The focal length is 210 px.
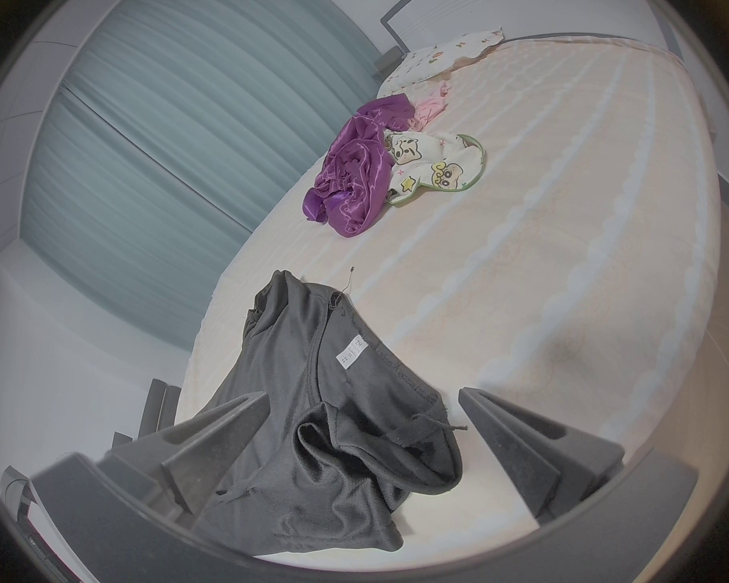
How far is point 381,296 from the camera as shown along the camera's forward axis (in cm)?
21.2

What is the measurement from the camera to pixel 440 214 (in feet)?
0.706

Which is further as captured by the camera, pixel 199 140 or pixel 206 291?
pixel 206 291

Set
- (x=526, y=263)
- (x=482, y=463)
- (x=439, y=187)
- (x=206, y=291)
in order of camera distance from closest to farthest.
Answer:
(x=482, y=463), (x=526, y=263), (x=439, y=187), (x=206, y=291)

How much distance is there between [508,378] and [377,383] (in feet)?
0.310

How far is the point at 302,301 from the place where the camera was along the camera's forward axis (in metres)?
0.282

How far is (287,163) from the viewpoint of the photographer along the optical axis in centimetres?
130.3

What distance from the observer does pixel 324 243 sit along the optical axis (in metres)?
0.363

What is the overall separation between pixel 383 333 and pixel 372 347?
0.65 inches

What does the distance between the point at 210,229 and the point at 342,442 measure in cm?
181.9

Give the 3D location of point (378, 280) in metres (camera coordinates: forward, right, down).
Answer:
(0.226, 0.016, -0.012)

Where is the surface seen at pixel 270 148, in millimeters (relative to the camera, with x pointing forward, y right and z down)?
(1205, -656, -1011)

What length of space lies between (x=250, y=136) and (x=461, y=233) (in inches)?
64.17

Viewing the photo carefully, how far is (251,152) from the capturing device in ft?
3.842

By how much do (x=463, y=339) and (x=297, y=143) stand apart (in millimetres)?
1652

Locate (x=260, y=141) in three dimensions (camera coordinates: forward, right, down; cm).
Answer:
(114.9, -72.3, -105.2)

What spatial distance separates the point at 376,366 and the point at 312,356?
89 mm

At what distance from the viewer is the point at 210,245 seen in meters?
1.420

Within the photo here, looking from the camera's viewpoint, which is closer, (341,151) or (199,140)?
(341,151)

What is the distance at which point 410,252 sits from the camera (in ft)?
0.713

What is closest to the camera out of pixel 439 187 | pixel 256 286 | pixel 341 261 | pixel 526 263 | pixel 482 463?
pixel 482 463

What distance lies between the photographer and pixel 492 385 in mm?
109

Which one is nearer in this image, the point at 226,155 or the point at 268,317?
the point at 268,317
